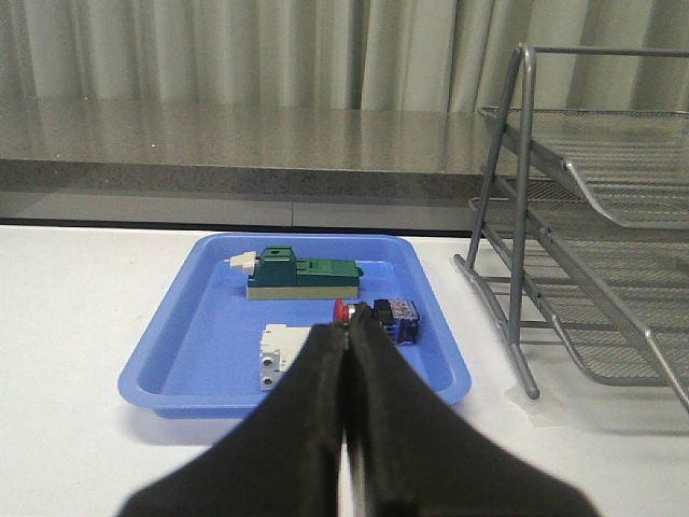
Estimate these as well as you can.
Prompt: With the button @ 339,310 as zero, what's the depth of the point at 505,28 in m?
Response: 0.640 m

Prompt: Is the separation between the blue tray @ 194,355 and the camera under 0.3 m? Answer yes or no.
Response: No

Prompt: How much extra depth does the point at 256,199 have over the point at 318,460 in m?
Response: 0.675 m

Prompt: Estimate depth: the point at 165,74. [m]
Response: 1.180 m

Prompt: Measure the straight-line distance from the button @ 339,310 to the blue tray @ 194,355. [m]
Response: 0.143 m

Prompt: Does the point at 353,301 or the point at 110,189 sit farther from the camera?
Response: The point at 110,189

